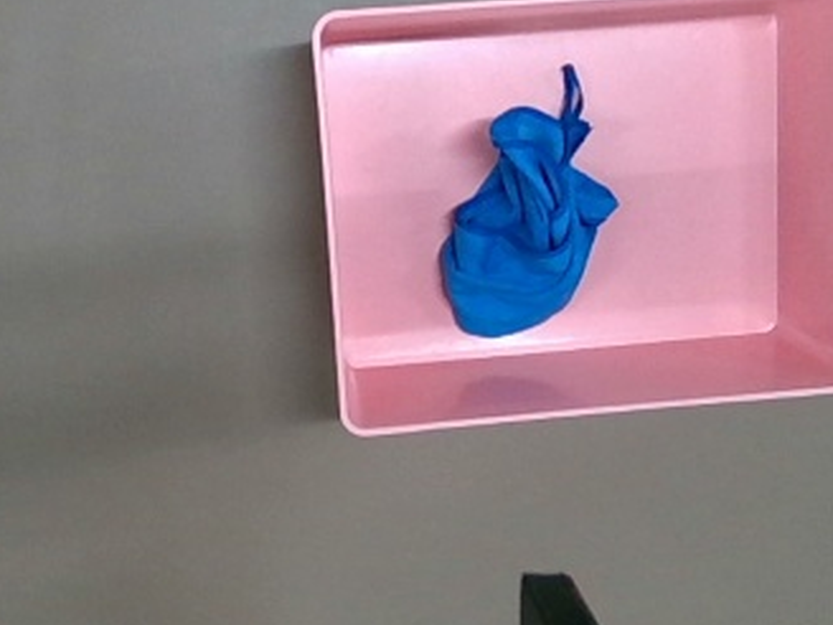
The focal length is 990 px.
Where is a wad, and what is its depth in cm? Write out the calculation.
Position in the image: (524, 232)
Edge pixels: (481, 335), (581, 102)
Size in pixels = √((581 − 481)² + (335 − 102)²) = 254 px
Actual size ≈ 16.5 cm
Distance from the camera = focal length × actual size ÷ size in pixels = 990 × 16.5 ÷ 254 = 64.3 cm
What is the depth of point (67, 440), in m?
0.661
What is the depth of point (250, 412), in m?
0.663
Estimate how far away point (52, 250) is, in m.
0.640
